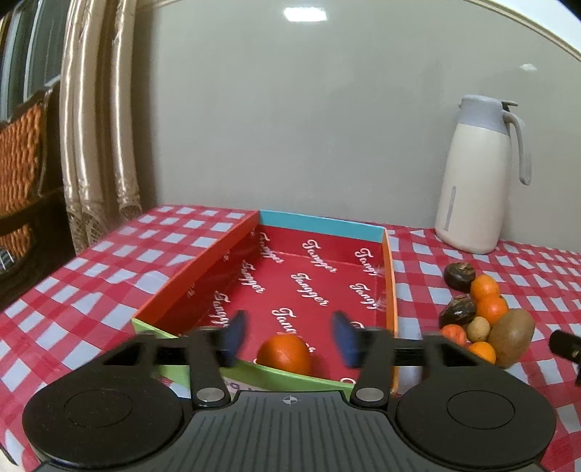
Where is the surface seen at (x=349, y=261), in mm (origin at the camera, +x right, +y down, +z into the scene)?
(76, 13, 345)

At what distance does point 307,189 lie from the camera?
0.548 metres

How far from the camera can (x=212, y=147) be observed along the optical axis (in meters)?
0.547

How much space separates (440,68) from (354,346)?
55.5 cm

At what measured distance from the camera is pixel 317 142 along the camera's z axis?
503 millimetres

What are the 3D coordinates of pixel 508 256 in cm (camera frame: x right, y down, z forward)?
(40.0, 1.0, 38.1)

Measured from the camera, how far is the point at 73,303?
23.5 centimetres

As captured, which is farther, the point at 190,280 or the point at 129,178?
the point at 129,178

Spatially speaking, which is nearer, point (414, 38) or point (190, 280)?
point (190, 280)

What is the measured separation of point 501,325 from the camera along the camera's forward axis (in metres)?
0.175

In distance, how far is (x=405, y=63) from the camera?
396 mm

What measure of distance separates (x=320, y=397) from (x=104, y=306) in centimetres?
27.7

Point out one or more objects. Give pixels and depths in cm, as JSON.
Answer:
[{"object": "red cardboard box", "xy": [203, 269], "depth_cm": 23.9}, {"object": "orange", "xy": [285, 354], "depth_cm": 16.3}]

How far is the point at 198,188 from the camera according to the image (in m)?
0.594

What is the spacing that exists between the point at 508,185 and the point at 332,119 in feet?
1.140

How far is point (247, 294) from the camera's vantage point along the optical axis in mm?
279

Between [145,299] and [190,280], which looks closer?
[190,280]

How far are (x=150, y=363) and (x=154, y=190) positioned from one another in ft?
2.144
